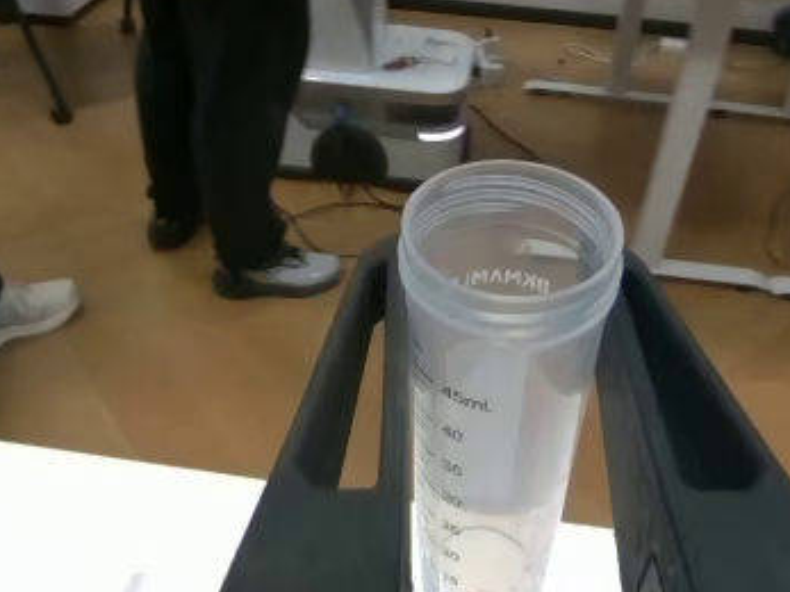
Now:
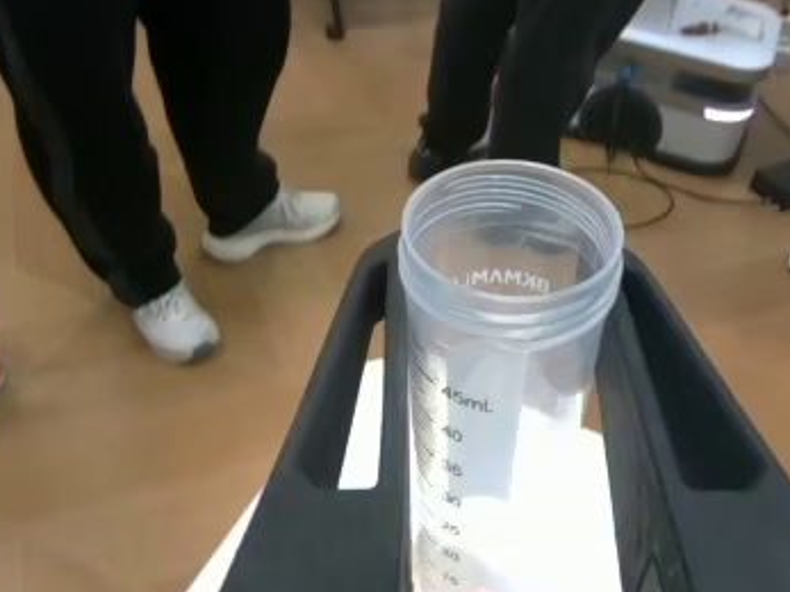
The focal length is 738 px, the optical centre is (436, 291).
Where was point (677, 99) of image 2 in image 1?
[393, 128]
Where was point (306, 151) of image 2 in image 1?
[35, 242]
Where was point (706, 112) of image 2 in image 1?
[420, 137]
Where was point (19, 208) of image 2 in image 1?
out of view
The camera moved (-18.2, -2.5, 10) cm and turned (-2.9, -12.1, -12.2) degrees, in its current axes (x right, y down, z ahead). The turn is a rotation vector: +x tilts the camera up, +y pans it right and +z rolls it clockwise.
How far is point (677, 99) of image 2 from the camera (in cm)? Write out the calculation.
Match in image 1: (393, 128)
Lens distortion: small
Without the rotation = (393, 128) rotated by (2.9, 12.1, 12.2) degrees = (590, 97)
Parallax in x = 590 - 677 = -87 px
Pixels from centre = 590 - 436 = 154 px
Depth = (focal length · move right - pixels from centre · move ahead) / parallax = (738 · (-18.2) - 154 · 10) / (-87) = (-13431.6 - 1540) / (-87) = -14971.6 / (-87) = 172.1 cm
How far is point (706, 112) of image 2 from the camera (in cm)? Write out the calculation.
Match in image 1: (420, 137)
Lens distortion: small
Without the rotation = (420, 137) rotated by (2.9, 12.1, 12.2) degrees = (616, 111)
Parallax in x = 616 - 706 = -90 px
Pixels from centre = 616 - 436 = 180 px
Depth = (focal length · move right - pixels from centre · move ahead) / parallax = (738 · (-18.2) - 180 · 10) / (-90) = (-13431.6 - 1800) / (-90) = -15231.6 / (-90) = 169.2 cm
